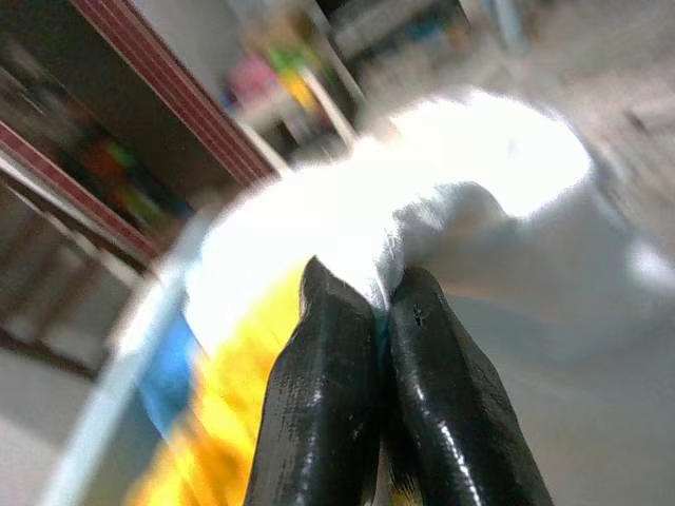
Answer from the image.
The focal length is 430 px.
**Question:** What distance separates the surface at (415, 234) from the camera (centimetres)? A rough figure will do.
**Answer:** 8cm

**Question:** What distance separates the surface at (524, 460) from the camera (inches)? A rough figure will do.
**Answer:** 2in

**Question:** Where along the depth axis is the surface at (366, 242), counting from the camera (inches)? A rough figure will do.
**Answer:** 3in

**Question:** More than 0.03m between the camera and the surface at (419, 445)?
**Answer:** yes

